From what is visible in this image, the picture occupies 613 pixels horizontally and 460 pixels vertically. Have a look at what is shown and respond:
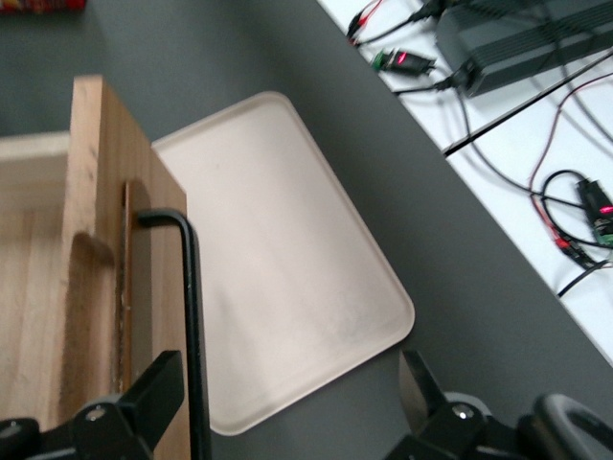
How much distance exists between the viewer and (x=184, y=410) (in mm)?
189

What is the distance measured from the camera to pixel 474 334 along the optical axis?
43.8 cm

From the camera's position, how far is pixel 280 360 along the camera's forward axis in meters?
0.43

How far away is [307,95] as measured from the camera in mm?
541

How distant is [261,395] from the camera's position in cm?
42.2

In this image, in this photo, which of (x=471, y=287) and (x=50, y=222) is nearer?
(x=50, y=222)

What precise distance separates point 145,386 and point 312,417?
344 millimetres

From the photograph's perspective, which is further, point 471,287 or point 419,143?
point 419,143

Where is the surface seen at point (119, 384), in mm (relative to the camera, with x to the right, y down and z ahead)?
(-81, 65, 155)

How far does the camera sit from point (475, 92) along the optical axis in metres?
0.53

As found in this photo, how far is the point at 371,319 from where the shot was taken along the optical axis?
1.461 ft

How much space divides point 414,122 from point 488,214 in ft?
0.54

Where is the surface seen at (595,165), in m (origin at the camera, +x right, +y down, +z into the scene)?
(0.392, -0.090, 0.504)

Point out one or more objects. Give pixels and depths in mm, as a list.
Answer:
- handle bar [189,316]: 178 mm

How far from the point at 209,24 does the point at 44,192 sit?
17.20 inches

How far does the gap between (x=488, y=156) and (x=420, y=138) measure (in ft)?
0.32

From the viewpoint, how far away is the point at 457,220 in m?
0.48

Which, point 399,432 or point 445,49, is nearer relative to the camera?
point 399,432
